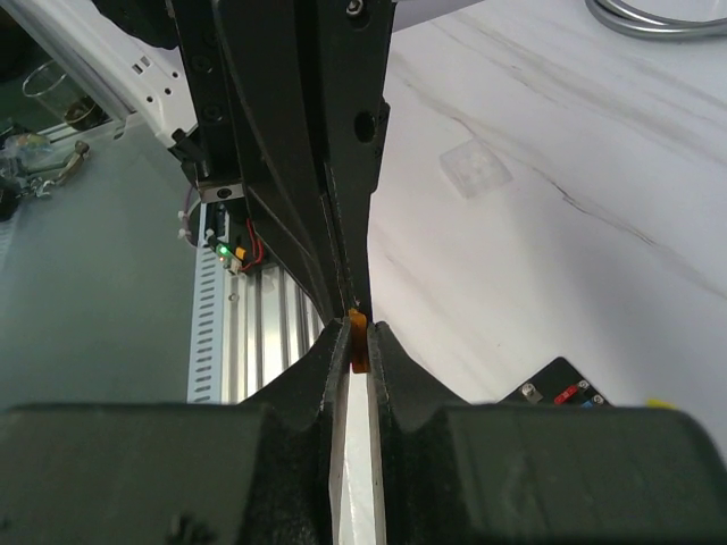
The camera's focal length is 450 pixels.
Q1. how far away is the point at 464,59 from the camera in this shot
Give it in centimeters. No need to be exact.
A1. Approx. 61 cm.

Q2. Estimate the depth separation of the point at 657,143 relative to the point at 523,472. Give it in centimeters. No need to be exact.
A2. Approx. 43 cm.

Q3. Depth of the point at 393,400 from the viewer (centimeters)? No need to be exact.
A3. Approx. 8 cm.

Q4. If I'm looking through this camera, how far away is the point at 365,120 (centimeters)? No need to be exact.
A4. Approx. 15 cm.

